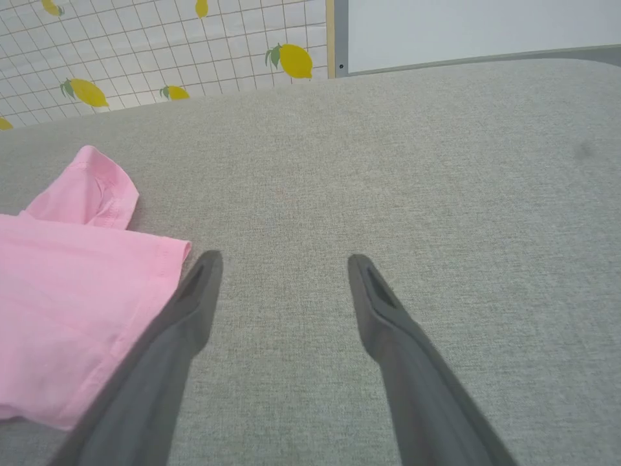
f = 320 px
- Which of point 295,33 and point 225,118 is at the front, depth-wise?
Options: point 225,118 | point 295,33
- point 225,118
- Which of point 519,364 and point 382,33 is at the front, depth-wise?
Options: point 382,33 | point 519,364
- point 519,364
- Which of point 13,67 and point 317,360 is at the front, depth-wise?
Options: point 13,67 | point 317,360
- point 317,360
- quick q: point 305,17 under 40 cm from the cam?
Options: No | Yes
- No
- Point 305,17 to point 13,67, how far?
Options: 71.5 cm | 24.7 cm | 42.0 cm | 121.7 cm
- 71.5 cm
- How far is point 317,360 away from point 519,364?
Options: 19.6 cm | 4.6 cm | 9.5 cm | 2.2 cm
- 9.5 cm
